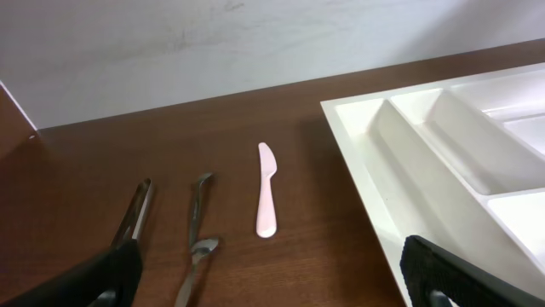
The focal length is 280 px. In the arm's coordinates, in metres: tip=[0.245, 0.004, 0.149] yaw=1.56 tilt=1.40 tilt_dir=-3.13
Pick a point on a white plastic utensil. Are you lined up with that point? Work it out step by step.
White plastic utensil: at (266, 225)
Going straight down, the gripper lands: below the image
Gap right in the image ≈ -0.033 m
Gap up in the image ≈ 0.142 m
Image right, in the arm's axes = (cos(yaw), sin(yaw)) = (cos(1.56), sin(1.56)) = (0.011, 1.000)
Image up, in the arm's axes = (-sin(yaw), cos(yaw)) = (-1.000, 0.011)
Move = gap right × image right + gap up × image up = -0.033 × (0.011, 1.000) + 0.142 × (-1.000, 0.011) = (-0.142, -0.031) m
Target = tip + move = (0.245, 0.004) + (-0.142, -0.031) = (0.103, -0.027) m
Length of the move = √((-0.142)² + (-0.031)²) = 0.145 m
Lined up (within 0.02 m)? 0.145 ≥ 0.02, so no
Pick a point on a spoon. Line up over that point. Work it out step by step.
Spoon: at (205, 246)
Going straight down, the gripper lands: below the image
Gap right in the image ≈ -0.096 m
Gap up in the image ≈ 0.122 m
Image right, in the arm's axes = (cos(yaw), sin(yaw)) = (cos(1.56), sin(1.56)) = (0.011, 1.000)
Image up, in the arm's axes = (-sin(yaw), cos(yaw)) = (-1.000, 0.011)
Move = gap right × image right + gap up × image up = -0.096 × (0.011, 1.000) + 0.122 × (-1.000, 0.011) = (-0.123, -0.095) m
Target = tip + move = (0.245, 0.004) + (-0.123, -0.095) = (0.122, -0.091) m
Length of the move = √((-0.123)² + (-0.095)²) = 0.155 m
Lined up before moving (within 0.02 m)? 0.155 ≥ 0.02, so no
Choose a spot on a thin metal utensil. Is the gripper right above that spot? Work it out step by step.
Thin metal utensil: at (197, 204)
Going straight down, the gripper lands: below the image
Gap right in the image ≈ -0.121 m
Gap up in the image ≈ 0.188 m
Image right, in the arm's axes = (cos(yaw), sin(yaw)) = (cos(1.56), sin(1.56)) = (0.011, 1.000)
Image up, in the arm's axes = (-sin(yaw), cos(yaw)) = (-1.000, 0.011)
Move = gap right × image right + gap up × image up = -0.121 × (0.011, 1.000) + 0.188 × (-1.000, 0.011) = (-0.189, -0.119) m
Target = tip + move = (0.245, 0.004) + (-0.189, -0.119) = (0.056, -0.115) m
Length of the move = √((-0.189)² + (-0.119)²) = 0.223 m
Lined up (within 0.02 m)? 0.223 ≥ 0.02, so no
